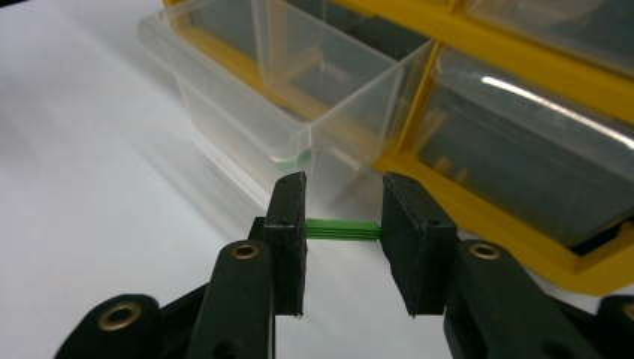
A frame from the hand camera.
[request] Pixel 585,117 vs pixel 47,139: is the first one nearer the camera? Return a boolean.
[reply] true
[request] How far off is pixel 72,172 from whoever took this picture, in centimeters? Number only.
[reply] 23.3
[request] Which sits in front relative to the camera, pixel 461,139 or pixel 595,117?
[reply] pixel 595,117
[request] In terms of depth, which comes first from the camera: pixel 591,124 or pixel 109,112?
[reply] pixel 591,124
